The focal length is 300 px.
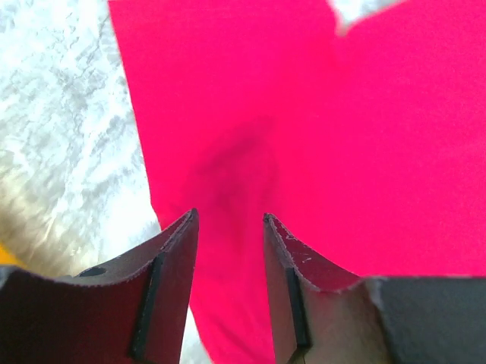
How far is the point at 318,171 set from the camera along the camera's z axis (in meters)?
0.251

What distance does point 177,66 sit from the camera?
233 mm

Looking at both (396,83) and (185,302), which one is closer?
(185,302)

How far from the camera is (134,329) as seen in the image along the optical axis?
2.54 inches

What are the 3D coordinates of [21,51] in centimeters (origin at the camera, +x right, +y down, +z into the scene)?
(-16.4, -9.9, 21.9)

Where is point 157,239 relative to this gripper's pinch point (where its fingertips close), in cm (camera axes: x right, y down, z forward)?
(-2.4, 0.2, -4.6)

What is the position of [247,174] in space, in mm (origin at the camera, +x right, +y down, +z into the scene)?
(4, -8, 244)

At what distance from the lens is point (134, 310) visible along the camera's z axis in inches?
2.51

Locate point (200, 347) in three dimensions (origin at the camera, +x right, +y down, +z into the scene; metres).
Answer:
(-0.035, 0.140, 0.253)

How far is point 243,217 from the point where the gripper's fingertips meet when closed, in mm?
98

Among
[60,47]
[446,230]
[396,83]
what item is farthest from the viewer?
[446,230]

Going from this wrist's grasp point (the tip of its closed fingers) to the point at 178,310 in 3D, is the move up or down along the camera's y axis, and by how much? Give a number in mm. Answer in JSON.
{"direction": "down", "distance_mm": 28}

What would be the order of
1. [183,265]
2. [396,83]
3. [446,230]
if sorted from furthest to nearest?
[446,230] > [396,83] > [183,265]

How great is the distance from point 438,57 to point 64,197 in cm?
33.6

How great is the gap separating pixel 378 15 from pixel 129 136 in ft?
0.761

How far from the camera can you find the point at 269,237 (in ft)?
0.396

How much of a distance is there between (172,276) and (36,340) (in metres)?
0.057

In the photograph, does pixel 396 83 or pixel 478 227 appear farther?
pixel 478 227

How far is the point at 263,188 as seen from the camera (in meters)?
0.247

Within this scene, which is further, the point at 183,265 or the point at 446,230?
the point at 446,230

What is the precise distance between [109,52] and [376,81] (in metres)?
0.219

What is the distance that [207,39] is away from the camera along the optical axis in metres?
0.234

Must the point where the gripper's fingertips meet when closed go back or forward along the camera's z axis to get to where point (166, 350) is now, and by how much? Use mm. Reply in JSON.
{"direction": "back", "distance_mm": 58}

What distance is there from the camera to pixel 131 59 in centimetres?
22.9

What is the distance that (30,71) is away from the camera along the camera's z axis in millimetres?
220

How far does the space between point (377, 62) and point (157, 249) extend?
0.247 m

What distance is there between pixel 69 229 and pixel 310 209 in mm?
196
